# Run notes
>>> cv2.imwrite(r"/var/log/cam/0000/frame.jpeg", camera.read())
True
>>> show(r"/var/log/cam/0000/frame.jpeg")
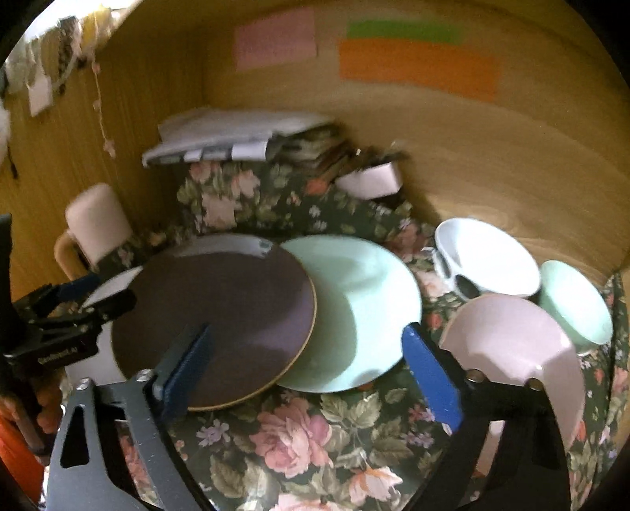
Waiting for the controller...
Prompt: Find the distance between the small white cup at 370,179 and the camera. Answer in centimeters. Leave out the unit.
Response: 25.6

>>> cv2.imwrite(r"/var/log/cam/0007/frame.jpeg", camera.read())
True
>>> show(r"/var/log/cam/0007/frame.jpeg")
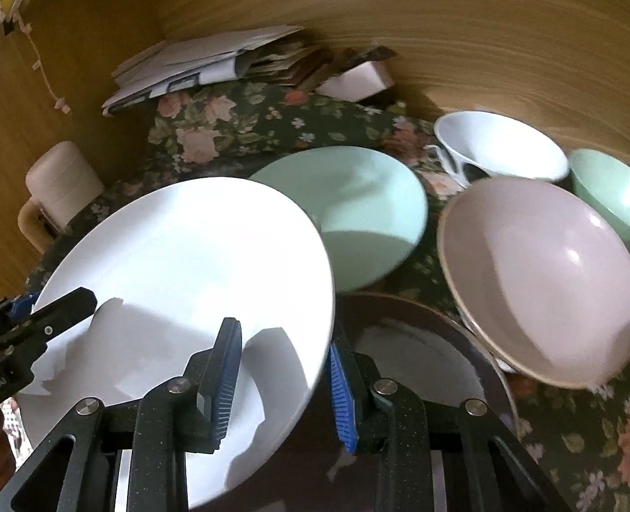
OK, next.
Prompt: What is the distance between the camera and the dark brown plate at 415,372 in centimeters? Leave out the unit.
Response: 16.7

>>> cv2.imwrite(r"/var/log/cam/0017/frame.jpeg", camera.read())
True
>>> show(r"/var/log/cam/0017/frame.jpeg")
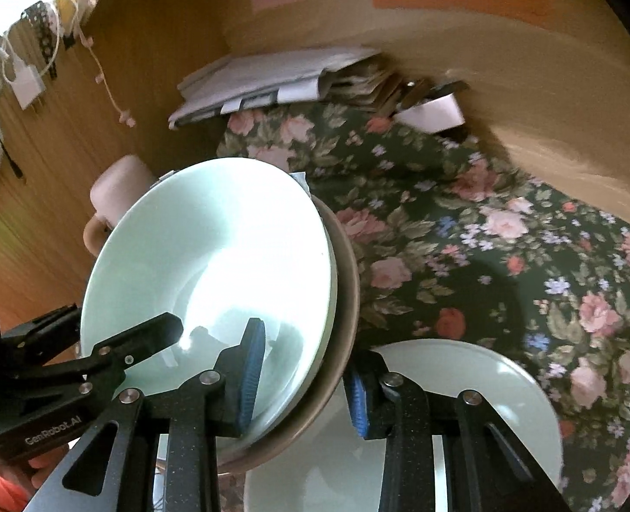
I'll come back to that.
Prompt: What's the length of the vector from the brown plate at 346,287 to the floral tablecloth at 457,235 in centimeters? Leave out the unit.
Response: 17.8

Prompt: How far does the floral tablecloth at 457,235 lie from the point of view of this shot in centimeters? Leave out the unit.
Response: 22.7

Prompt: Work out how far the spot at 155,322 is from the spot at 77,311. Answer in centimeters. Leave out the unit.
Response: 7.8

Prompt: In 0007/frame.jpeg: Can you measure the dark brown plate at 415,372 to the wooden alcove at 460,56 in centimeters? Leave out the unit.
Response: 32.0

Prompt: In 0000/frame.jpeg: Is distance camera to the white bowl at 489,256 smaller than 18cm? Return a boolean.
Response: false

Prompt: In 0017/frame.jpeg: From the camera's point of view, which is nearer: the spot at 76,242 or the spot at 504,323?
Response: spot at 504,323

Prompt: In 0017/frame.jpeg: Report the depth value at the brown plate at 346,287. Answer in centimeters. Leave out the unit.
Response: 10.2

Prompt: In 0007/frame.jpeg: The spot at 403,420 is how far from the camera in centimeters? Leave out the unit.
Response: 6.5

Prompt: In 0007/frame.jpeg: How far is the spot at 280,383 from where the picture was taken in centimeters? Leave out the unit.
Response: 10.6

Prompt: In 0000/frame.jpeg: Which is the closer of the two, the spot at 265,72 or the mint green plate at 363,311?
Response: mint green plate at 363,311

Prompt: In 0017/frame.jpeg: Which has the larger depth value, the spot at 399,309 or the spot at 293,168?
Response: spot at 293,168

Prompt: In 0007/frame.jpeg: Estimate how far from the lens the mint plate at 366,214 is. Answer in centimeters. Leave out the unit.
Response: 26.4

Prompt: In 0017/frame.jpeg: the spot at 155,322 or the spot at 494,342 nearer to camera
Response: spot at 155,322

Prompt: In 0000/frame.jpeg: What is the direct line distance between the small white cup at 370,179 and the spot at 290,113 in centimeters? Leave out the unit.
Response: 16.3

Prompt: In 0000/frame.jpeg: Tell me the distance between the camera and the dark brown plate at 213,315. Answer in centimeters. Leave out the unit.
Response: 21.9

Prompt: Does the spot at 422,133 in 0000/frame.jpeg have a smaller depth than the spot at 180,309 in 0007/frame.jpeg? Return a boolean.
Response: false

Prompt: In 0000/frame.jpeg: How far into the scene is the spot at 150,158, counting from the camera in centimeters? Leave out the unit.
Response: 25.9

